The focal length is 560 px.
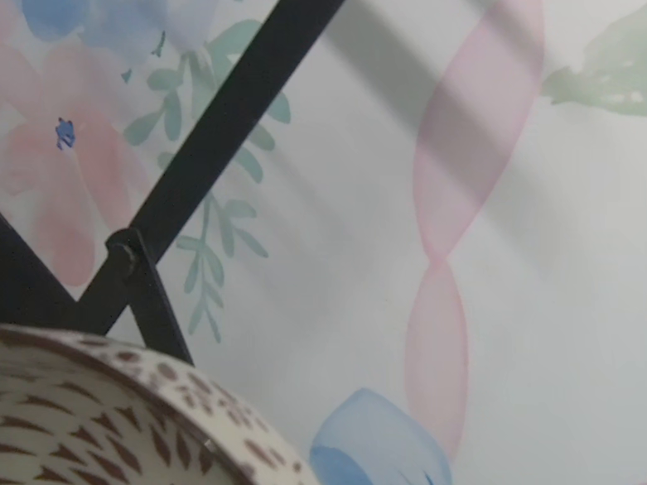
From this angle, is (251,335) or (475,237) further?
(251,335)

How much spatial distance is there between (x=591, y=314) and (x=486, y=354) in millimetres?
41

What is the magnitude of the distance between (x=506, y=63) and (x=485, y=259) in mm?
66

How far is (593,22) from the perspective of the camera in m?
0.195

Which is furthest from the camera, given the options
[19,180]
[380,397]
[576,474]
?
[19,180]

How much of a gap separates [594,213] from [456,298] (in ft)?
0.190

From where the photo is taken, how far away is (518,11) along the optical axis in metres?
0.204

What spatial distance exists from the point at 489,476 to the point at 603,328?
0.236 ft

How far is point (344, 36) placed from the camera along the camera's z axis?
0.229 m

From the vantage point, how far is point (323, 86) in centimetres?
23.3

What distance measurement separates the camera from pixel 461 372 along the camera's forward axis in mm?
216

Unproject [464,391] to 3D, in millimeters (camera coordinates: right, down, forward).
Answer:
(57, 57, 215)

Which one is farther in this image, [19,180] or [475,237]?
[19,180]

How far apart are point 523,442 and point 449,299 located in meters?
0.061

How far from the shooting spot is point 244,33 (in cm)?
24.1

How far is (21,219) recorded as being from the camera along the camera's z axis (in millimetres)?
285

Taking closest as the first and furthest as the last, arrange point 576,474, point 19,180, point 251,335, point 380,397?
point 576,474, point 380,397, point 251,335, point 19,180

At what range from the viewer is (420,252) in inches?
8.68

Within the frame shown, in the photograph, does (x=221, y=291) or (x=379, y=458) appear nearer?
(x=379, y=458)

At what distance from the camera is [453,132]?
214 mm

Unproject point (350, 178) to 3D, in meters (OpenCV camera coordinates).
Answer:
(0.012, -0.022, 0.230)

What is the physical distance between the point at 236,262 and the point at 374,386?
7.9 cm

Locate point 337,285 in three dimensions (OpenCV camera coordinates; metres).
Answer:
(0.007, 0.018, 0.235)
